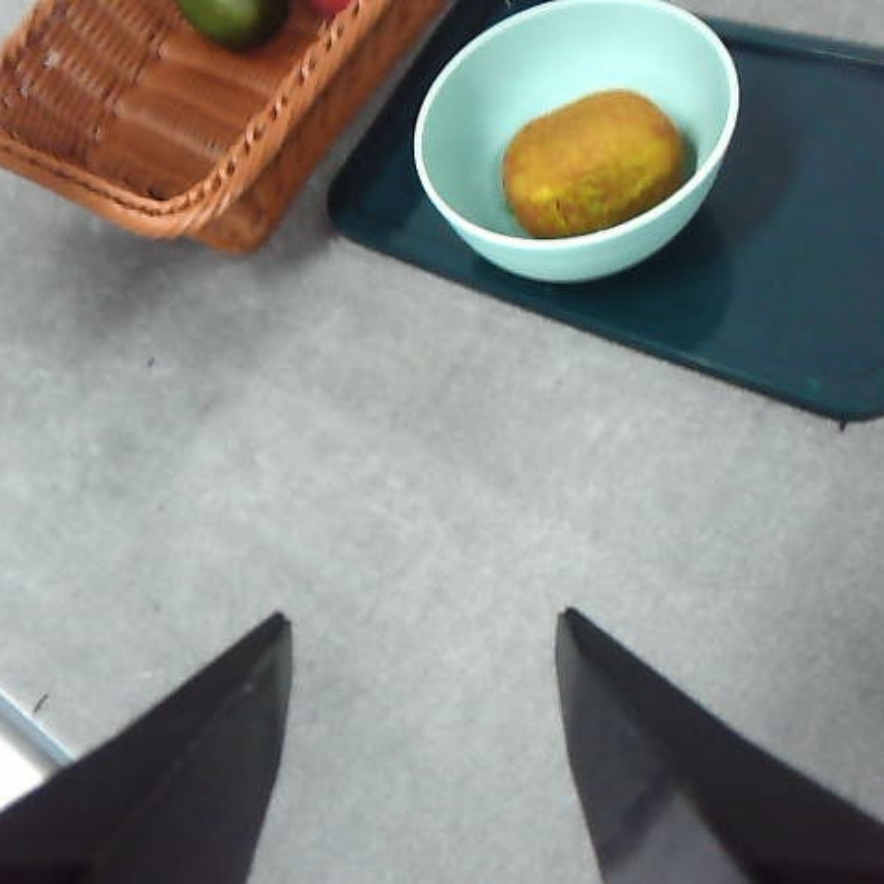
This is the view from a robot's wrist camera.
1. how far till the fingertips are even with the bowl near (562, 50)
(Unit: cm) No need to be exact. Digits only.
28
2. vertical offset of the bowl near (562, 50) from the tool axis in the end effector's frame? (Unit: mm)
98 up
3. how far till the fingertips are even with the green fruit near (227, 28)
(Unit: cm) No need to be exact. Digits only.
37
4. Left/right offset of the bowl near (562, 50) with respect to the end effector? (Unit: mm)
59 to the right
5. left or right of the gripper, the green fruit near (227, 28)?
left
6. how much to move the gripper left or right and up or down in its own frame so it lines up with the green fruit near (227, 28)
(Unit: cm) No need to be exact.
10 to the left, then 11 up
